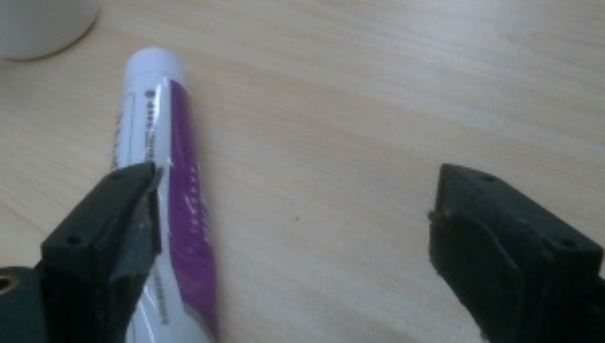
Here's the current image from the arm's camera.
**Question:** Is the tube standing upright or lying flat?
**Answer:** Lying flat

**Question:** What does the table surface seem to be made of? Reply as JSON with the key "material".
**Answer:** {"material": "wood or wood-effect laminate"}

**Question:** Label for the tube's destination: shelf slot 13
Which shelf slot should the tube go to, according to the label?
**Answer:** Slot 13

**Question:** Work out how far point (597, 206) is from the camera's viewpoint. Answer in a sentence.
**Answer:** I'd estimate 163 millimetres.

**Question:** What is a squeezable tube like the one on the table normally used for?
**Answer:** Holding and dispensing a paste or cream

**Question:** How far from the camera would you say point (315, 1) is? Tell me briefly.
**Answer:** Roughly 247 millimetres from the viewpoint.

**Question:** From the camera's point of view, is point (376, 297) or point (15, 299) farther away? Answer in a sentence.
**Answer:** Point (376, 297) is the farther one.

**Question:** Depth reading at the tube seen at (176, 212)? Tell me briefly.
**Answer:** Roughly 141 millimetres from the viewpoint.

